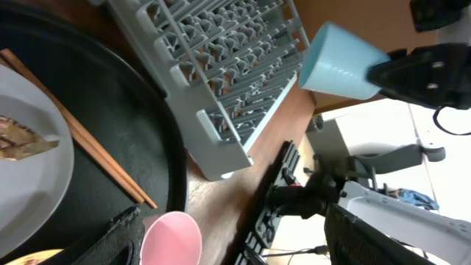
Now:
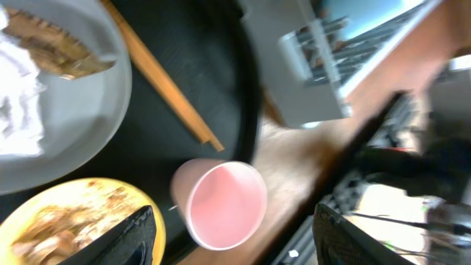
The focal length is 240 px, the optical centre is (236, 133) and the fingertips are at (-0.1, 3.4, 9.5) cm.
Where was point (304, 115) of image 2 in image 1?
[220, 168]
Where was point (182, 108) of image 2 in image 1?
[119, 175]
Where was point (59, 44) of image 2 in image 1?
[4, 132]
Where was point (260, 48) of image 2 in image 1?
[180, 120]
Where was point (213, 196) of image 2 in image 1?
[155, 252]
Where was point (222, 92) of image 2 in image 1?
[152, 157]
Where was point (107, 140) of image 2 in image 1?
[51, 212]
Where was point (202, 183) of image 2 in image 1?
[146, 240]
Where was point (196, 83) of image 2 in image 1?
[128, 152]
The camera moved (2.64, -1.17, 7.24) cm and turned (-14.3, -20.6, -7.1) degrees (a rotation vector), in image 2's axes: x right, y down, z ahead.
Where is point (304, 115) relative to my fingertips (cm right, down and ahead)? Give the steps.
In image 1: (220, 168)
Lens distortion: small
With the camera's turn undone = (220, 168) rotated by (14.3, 20.6, 7.1) degrees = (308, 111)
Disparity in x = 308 − 304 = 4 px, too small to triangulate
Estimated depth ≈ 30.9 cm
Right of the camera = (x − centre x) × depth ÷ focal length = (304 − 236) × 30.9 ÷ 240 = 8.8 cm
Down from the camera = (y − centre y) × depth ÷ focal length = (115 − 133) × 30.9 ÷ 240 = -2.3 cm
From the fingertips = (right, down, depth) − fingertips = (8.8, -2.3, 30.9) − (-0.1, 3.4, 9.5) = (8.9, -5.7, 21.4) cm
Between the fingers? no
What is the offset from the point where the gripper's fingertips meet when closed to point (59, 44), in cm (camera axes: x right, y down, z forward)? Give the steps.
In image 1: (4, 132)
Lens distortion: small
With the camera's turn undone = (4, 132) rotated by (14.3, 20.6, 7.1) degrees = (131, 58)
Disparity in x = 131 − 59 = 72 px
Pixels from centre = 131 − 236 = -105 px
Depth = (focal length × move right − pixels from centre × move ahead) ÷ disparity = (240 × 2.64 − (-105) × 7.24) ÷ 72 = (633.6 − (-760.2)) ÷ 72 = 1393.8 ÷ 72 = 19.4 cm
Right of the camera ≈ -14.5 cm
Down from the camera ≈ -7.2 cm
From the fingertips = (right, down, depth) − fingertips = (-14.5, -7.2, 19.4) − (-0.1, 3.4, 9.5) = (-14.4, -10.6, 9.9) cm
Between the fingers? no
